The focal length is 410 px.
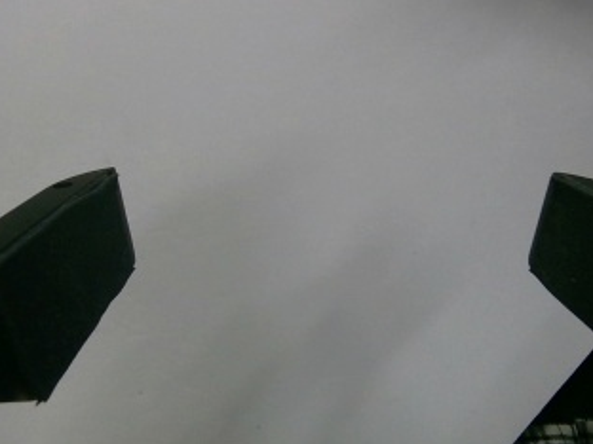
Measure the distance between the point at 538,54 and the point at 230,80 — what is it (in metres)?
0.197

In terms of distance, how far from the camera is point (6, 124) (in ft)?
0.748

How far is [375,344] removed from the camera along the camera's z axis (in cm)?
16.7

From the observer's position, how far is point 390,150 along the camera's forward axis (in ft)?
0.718

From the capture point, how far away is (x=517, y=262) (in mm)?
186

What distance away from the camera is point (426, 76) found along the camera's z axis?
24.9 centimetres

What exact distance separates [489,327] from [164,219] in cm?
15.3

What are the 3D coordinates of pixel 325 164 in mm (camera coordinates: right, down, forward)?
(15, -30, 214)

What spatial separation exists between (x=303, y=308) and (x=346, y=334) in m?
0.021

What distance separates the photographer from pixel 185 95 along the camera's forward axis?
24.0cm

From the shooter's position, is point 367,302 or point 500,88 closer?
point 367,302

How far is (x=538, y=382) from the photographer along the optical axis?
16.0 centimetres

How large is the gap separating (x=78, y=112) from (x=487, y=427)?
25.1 cm

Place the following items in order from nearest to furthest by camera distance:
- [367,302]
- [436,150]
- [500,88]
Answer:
[367,302] < [436,150] < [500,88]

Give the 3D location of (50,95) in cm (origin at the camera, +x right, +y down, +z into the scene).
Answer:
(-14.1, -7.3, 24.0)

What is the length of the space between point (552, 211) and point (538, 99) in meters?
0.194

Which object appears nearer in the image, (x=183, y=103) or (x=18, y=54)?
(x=183, y=103)

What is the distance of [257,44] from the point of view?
0.864 ft

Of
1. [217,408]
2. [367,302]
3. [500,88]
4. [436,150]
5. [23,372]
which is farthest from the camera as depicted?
[500,88]

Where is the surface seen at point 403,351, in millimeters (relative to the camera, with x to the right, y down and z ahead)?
(44, 53, 166)

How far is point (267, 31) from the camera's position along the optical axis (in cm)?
27.1

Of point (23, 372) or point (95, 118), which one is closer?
point (23, 372)

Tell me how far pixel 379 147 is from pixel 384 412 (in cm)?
13.1
